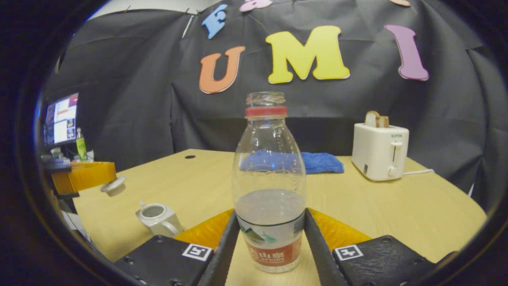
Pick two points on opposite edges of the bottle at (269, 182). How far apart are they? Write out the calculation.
Physical size ≈ 5.4 cm
Opposite edges: (232, 182), (305, 182)
Apparent size = 305 - 232 = 73 px
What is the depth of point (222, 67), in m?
0.80
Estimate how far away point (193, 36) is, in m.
0.93
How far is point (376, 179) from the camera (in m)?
0.37
